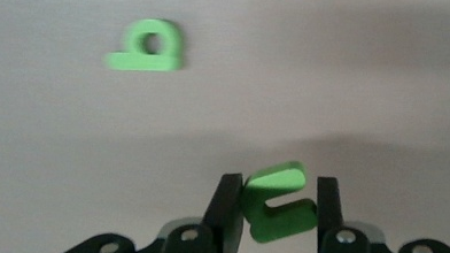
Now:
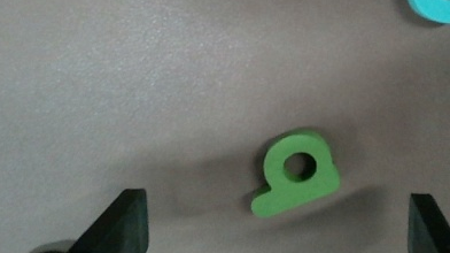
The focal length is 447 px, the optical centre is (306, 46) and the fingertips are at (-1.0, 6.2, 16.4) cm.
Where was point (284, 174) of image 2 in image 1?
[138, 44]
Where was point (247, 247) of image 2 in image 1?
[94, 85]
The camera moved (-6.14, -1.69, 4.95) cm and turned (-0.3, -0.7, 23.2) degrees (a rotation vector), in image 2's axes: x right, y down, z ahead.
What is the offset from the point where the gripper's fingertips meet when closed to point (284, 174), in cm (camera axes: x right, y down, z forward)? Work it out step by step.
In image 1: (138, 44)
Lens distortion: small
Corrected for the turn = (138, 44) rotated by (0.3, 0.7, -23.2) degrees = (156, 107)
Shift in x = 156 - 284 = -128 px
Pixels from centre = 156 - 306 = -150 px
Depth = (focal length * move right - pixels from centre * move ahead) / shift = (447 * (-6.14) - (-150) * 4.95) / (-128) = (-2744.58 - (-742.5)) / (-128) = -2002.08 / (-128) = 15.6 cm
Right of the camera = (x - centre x) * depth / focal length = (284 - 306) * 15.6 / 447 = -0.8 cm
Down from the camera = (y - centre y) * depth / focal length = (174 - 46) * 15.6 / 447 = 4.5 cm
From the fingertips = (right, down, depth) - fingertips = (-0.8, 4.5, 15.6) - (-1.0, 6.2, 16.4) = (0.2, -1.7, -0.8) cm
Between the fingers? maybe
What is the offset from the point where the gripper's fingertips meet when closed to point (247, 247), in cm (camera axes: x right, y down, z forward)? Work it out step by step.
In image 1: (94, 85)
Lens distortion: small
Corrected for the turn = (94, 85) rotated by (0.3, 0.7, -23.2) degrees = (132, 161)
Shift in x = 132 - 247 = -115 px
Pixels from centre = 132 - 306 = -174 px
Depth = (focal length * move right - pixels from centre * move ahead) / shift = (447 * (-6.14) - (-174) * 4.95) / (-115) = (-2744.58 - (-861.3)) / (-115) = -1883.28 / (-115) = 16.4 cm
Right of the camera = (x - centre x) * depth / focal length = (247 - 306) * 16.4 / 447 = -2.2 cm
Down from the camera = (y - centre y) * depth / focal length = (247 - 46) * 16.4 / 447 = 7.4 cm
From the fingertips = (right, down, depth) - fingertips = (-2.2, 7.4, 16.4) - (-1.0, 6.2, 16.4) = (-1.2, 1.2, 0.0) cm
Between the fingers? maybe
